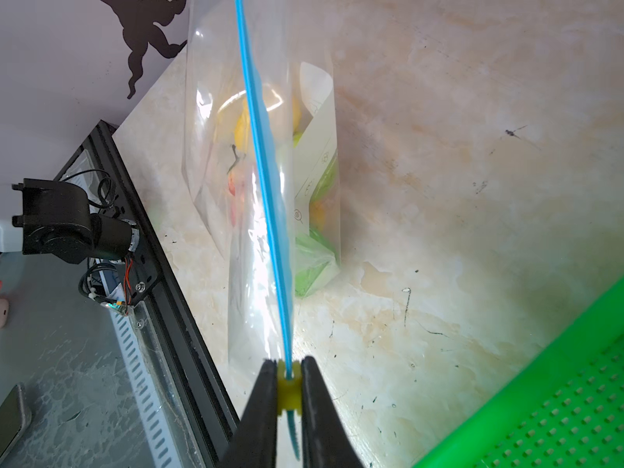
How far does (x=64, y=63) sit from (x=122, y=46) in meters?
0.107

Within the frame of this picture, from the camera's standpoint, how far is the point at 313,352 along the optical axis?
29.5cm

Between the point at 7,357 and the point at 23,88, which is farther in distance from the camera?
the point at 7,357

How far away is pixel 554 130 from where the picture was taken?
0.265 m

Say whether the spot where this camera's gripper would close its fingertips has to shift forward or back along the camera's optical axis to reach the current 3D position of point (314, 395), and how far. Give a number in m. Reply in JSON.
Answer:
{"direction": "back", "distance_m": 0.021}

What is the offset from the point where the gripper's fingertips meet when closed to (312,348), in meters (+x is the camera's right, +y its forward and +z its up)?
(0.009, 0.199, -0.071)

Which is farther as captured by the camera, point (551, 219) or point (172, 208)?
point (172, 208)

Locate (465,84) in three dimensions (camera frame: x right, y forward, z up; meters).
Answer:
(0.168, 0.300, 0.155)

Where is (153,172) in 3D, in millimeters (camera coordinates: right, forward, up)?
(-283, 440, 102)

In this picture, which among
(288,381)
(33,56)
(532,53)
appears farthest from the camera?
(33,56)

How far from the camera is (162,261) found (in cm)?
39.3

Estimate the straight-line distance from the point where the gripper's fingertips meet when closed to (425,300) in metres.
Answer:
0.212

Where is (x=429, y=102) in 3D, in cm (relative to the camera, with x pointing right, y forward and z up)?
(13.3, 30.9, 14.2)

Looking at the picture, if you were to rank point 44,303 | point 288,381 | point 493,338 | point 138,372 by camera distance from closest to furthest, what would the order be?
point 288,381, point 493,338, point 138,372, point 44,303

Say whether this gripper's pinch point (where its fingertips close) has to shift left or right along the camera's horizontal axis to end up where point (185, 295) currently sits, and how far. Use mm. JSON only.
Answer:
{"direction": "left", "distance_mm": 172}

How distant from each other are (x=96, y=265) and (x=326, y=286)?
0.409m

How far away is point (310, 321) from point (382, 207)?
145mm

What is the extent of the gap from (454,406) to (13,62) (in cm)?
77.9

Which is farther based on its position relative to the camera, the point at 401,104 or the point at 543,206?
the point at 401,104

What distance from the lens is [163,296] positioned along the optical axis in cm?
37.4

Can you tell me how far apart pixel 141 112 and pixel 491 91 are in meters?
0.574

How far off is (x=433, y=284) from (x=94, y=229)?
1.434 ft

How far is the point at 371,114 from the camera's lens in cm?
33.0

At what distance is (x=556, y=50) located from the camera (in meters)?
0.278

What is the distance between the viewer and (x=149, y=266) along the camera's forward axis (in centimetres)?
38.5

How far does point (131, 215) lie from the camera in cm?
42.1

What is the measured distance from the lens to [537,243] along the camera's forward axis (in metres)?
0.252
